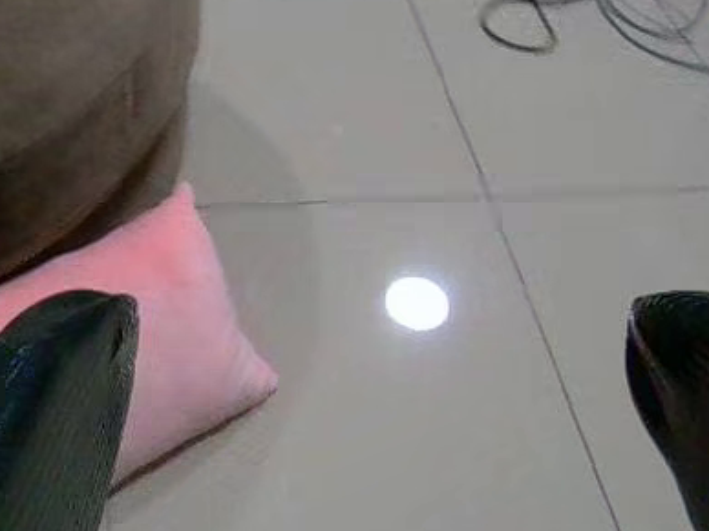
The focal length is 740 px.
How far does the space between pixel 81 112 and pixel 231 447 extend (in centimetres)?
40.8

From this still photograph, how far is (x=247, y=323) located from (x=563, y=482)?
0.423 metres

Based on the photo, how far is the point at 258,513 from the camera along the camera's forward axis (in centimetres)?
80.9

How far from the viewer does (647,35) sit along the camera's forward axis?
142.3 cm

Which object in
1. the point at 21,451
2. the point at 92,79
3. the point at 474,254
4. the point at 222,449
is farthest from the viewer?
the point at 474,254

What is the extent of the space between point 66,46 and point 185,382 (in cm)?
34.6

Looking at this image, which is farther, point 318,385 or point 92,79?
point 318,385

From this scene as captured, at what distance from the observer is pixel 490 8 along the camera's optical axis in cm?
140.8

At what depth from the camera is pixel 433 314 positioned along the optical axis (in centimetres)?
98.4

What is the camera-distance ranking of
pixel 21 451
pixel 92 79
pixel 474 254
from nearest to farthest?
pixel 21 451 < pixel 92 79 < pixel 474 254

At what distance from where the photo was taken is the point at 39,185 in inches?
25.65

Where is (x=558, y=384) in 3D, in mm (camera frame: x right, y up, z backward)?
(255, -150, -952)

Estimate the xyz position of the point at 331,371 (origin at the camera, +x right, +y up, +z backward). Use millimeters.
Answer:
(-31, -131, -918)

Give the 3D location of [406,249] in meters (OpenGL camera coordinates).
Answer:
(0.070, 0.023, -1.041)

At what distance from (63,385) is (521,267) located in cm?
101.2

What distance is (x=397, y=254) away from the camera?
3.386 feet

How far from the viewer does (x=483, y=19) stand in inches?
54.53

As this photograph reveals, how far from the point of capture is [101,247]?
2.467 ft

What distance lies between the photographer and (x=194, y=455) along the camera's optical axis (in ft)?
2.733

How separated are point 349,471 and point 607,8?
42.44 inches

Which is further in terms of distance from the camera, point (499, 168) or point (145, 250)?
point (499, 168)

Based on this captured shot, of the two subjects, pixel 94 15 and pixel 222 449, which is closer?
pixel 94 15

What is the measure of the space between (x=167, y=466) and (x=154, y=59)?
440 mm
